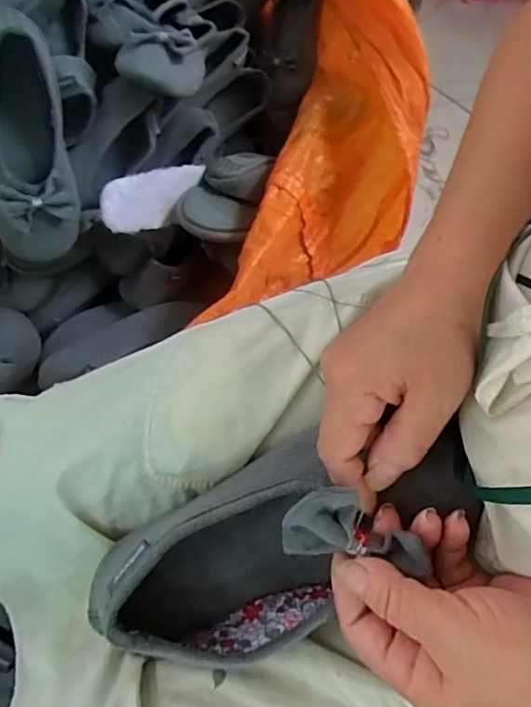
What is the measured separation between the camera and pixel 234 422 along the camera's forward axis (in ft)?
1.147

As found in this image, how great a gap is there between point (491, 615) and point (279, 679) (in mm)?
135

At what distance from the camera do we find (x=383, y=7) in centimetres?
71.4

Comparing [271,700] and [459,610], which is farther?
[271,700]

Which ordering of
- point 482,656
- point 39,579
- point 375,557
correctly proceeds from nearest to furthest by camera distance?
point 482,656, point 375,557, point 39,579

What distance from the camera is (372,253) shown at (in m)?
0.775

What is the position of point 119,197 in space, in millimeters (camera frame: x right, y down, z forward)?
(-169, -180, 625)

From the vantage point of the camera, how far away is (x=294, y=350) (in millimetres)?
368

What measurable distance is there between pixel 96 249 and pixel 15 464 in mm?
426

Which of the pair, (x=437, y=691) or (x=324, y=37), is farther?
(x=324, y=37)

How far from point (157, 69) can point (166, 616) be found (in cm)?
55.2

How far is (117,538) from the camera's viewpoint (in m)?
0.357

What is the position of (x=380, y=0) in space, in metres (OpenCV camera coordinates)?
(0.152, -0.468, 0.712)

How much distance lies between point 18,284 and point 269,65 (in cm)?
53.2

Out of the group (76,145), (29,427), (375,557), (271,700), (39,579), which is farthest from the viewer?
(76,145)

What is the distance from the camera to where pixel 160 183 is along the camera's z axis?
669 millimetres

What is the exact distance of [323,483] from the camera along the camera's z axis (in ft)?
1.025

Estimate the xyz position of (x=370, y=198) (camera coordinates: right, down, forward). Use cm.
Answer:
(15.7, -23.2, 81.5)

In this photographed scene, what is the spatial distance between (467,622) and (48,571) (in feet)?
0.930

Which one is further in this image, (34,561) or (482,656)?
(34,561)

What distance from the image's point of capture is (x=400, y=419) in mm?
276

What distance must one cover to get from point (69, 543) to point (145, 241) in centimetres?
44.6

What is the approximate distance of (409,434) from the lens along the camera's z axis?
0.275 metres
